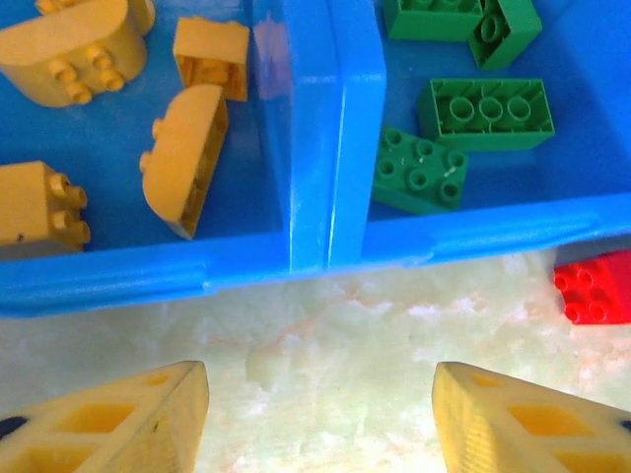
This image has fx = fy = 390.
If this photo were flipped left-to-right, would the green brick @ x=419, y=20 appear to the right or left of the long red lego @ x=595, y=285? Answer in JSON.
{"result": "right"}
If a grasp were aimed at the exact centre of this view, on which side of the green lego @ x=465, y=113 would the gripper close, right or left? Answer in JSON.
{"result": "left"}
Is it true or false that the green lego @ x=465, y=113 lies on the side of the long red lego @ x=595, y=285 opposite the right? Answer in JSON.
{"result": "true"}
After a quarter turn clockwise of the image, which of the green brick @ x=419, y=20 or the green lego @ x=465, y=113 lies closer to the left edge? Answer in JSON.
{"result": "the green lego"}
